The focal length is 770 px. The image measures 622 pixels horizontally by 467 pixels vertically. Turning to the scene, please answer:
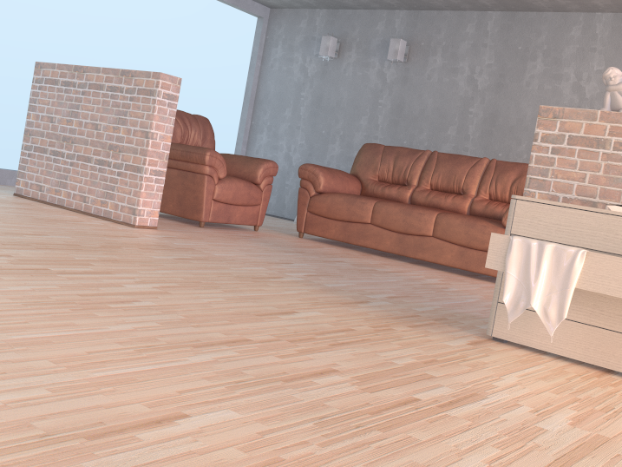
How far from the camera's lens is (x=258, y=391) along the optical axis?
191 centimetres

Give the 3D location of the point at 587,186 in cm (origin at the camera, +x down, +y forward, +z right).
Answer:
(-21, 349, 124)

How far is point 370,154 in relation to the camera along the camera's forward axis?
23.6ft

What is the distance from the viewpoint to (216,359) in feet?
7.00

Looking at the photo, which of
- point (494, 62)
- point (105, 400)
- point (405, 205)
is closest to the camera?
point (105, 400)

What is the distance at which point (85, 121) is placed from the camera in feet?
18.0

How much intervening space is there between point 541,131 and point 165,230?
9.00ft

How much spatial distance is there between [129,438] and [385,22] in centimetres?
745

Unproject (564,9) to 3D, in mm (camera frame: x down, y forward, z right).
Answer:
(-2076, 7119, 2342)

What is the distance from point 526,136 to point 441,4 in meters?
1.59

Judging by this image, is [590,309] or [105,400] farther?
[590,309]

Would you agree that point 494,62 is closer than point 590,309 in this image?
No

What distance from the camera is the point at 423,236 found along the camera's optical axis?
238 inches

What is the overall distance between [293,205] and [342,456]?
738 cm

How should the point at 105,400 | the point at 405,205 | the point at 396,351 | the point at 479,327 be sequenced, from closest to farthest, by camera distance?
the point at 105,400 → the point at 396,351 → the point at 479,327 → the point at 405,205

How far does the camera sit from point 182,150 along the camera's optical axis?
600cm

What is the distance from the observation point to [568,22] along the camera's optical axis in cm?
720

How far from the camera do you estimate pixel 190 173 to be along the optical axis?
601 cm

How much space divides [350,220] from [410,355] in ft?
12.4

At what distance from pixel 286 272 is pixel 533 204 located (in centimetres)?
155

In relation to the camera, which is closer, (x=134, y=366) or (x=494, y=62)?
(x=134, y=366)

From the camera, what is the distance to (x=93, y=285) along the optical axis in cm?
288

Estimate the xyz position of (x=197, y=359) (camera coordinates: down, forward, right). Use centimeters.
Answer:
(34, 210, -31)
